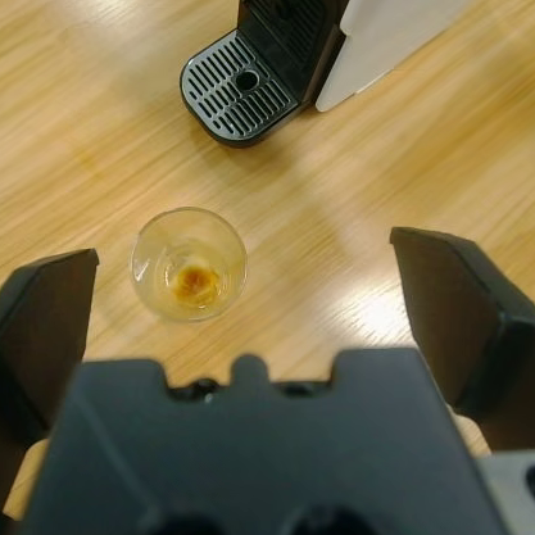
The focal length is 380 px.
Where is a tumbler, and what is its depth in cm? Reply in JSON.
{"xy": [189, 263], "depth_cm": 31.4}
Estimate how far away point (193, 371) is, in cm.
30.4
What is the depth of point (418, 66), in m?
0.359
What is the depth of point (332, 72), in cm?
28.0
